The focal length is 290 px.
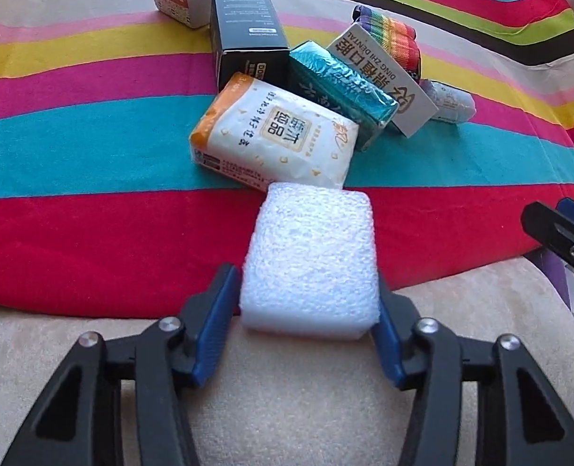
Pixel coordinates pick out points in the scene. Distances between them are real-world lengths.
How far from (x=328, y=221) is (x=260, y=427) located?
8.0 centimetres

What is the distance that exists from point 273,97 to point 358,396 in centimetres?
13.5

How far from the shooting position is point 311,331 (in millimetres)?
95

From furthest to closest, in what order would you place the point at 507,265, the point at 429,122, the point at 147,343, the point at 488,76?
the point at 488,76
the point at 429,122
the point at 507,265
the point at 147,343

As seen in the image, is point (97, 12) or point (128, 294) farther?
point (97, 12)

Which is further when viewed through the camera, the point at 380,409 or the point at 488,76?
the point at 488,76

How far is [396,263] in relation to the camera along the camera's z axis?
0.151 meters

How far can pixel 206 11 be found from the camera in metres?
0.159

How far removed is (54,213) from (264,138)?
0.119 metres

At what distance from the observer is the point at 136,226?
0.417 feet

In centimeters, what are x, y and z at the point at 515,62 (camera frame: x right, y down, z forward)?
(38.5, -27.0, 30.8)

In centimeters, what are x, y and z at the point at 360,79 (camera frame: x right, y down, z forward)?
(4.1, -8.6, 14.5)

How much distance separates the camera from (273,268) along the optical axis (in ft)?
0.327

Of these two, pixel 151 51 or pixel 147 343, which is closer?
pixel 147 343

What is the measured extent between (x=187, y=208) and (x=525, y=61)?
1.871 feet

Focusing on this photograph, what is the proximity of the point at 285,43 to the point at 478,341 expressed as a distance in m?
0.163

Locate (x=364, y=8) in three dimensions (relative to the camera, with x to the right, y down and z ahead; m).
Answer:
(0.062, -0.179, 0.177)

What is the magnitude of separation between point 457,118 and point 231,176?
6.99 inches

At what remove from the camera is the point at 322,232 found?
0.108 metres

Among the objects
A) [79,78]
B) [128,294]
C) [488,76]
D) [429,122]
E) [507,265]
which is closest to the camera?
[128,294]

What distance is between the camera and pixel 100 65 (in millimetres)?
148

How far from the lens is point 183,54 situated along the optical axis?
0.537 feet

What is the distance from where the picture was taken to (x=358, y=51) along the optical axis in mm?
147
